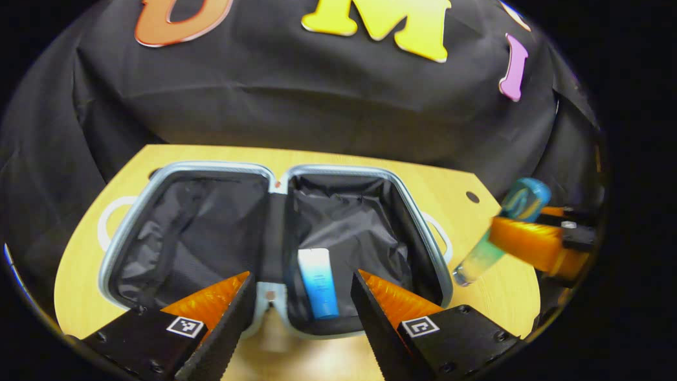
Measured from the camera, the spot at pixel (x=377, y=190) is 40.4 cm away.
The 3D distance between the spot at pixel (x=377, y=190) and the spot at pixel (x=368, y=164) comes to 14.6 cm.
The distance of the spot at pixel (x=423, y=273) from the spot at pixel (x=253, y=177) is about 31.7 cm.
Measured from the camera, the closer of the spot at pixel (x=144, y=213) and the spot at pixel (x=377, y=294) is the spot at pixel (x=377, y=294).
In camera coordinates, the spot at pixel (x=253, y=177) has a depth of 32.4 cm.
The spot at pixel (x=382, y=116) is at a depth of 45.6 cm.
